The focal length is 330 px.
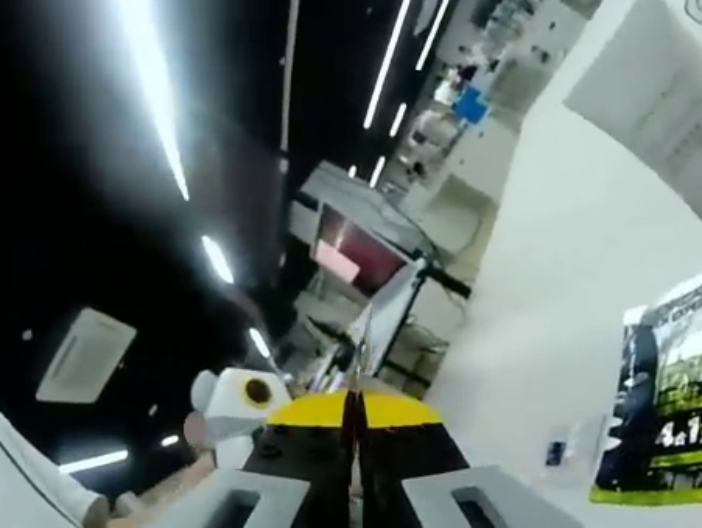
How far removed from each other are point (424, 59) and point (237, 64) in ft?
11.161

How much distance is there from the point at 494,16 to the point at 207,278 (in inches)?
209.88

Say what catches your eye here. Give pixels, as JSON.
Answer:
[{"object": "dark green sachet", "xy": [670, 397]}, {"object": "white tube", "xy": [652, 120]}]

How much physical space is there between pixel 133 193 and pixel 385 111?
14.083 feet

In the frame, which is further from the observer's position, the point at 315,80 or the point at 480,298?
the point at 315,80

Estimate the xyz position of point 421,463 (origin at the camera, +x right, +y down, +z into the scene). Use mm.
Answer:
(16, 48, 67)

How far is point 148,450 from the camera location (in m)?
3.832

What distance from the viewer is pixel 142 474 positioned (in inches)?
144.14

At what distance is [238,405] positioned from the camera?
230 mm

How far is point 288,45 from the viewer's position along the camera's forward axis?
8.913ft

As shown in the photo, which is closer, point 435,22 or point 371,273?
point 371,273

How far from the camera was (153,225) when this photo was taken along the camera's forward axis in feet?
8.532

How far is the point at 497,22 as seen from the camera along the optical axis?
3448 millimetres

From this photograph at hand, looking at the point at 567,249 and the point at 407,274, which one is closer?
the point at 567,249

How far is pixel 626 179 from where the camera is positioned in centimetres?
28.4

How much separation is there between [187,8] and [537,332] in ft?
8.928

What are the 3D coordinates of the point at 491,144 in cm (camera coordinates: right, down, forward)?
(112.7, -95.3, 235.9)

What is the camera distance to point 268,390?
0.837 ft
